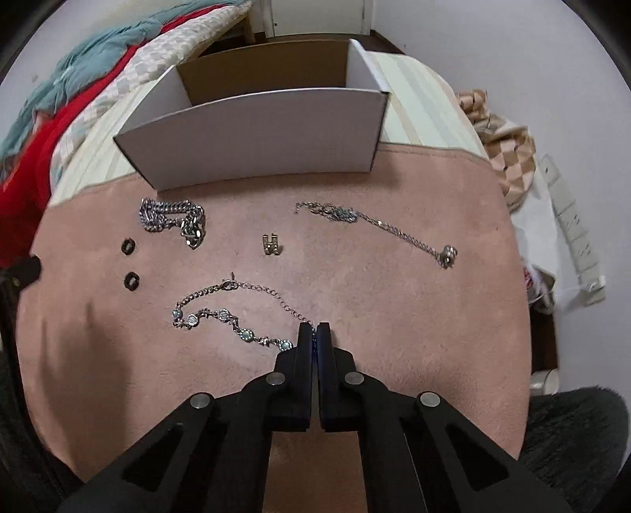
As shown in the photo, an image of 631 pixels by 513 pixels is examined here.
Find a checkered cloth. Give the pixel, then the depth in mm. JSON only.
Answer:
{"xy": [509, 158], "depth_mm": 464}

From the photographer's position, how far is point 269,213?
160 mm

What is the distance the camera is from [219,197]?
16.7cm

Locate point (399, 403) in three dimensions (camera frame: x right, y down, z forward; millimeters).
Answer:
(29, 46, 69)

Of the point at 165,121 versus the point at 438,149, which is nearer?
the point at 165,121

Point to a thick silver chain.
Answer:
(174, 221)

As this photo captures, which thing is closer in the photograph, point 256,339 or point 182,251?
point 256,339

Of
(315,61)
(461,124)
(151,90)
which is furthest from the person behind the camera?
(461,124)

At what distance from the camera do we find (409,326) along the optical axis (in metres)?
0.131

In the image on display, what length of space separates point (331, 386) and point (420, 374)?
73 millimetres

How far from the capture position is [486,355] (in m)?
0.122

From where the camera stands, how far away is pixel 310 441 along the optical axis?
0.358 ft

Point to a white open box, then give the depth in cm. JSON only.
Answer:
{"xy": [256, 134], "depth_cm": 13.4}

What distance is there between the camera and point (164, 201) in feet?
0.553

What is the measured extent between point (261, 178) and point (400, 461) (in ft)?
0.601

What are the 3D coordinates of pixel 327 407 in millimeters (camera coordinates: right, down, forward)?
(4, 45, 69)

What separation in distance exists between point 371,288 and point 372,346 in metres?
0.034

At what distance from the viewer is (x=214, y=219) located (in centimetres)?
16.0

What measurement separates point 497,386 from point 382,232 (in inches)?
5.32

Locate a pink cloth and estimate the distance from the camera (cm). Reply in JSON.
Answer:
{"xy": [355, 300], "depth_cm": 13.8}

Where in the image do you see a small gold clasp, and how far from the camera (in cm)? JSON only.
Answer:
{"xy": [271, 245], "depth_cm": 14.8}

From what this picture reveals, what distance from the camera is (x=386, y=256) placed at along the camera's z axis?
0.147 meters

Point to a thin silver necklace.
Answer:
[411, 240]
